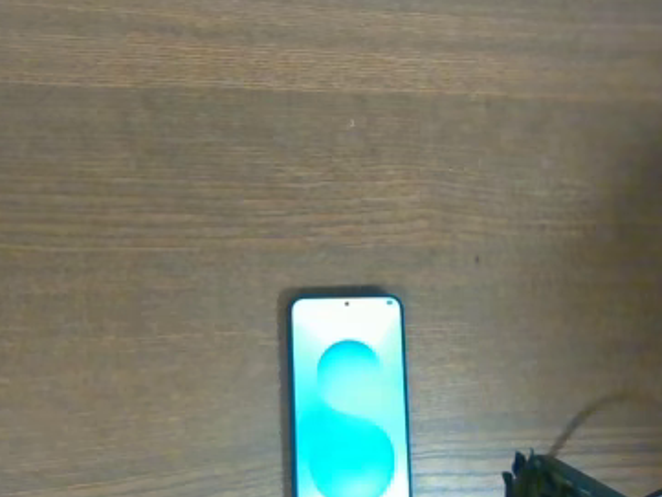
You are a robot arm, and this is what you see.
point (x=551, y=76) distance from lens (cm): 47.7
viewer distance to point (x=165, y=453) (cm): 34.3
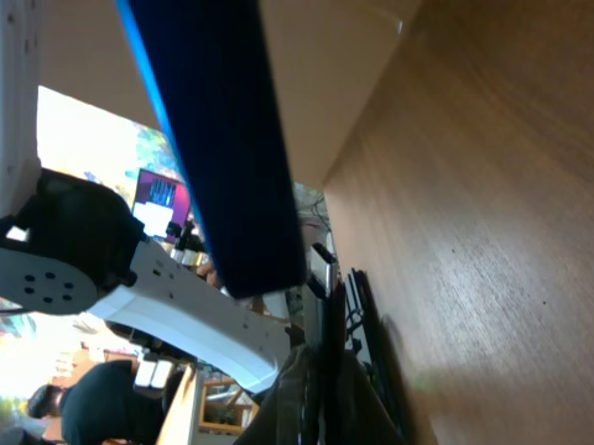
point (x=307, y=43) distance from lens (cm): 76.4
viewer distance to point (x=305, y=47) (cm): 76.7
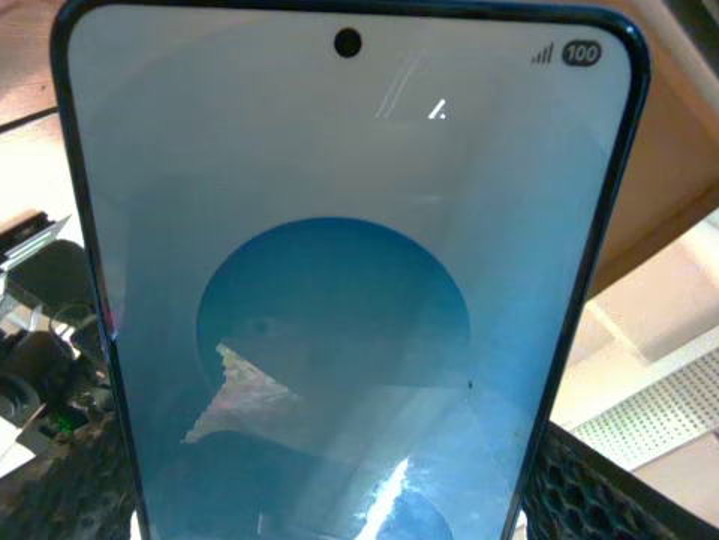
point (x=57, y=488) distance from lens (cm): 7.3
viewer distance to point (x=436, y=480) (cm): 9.1
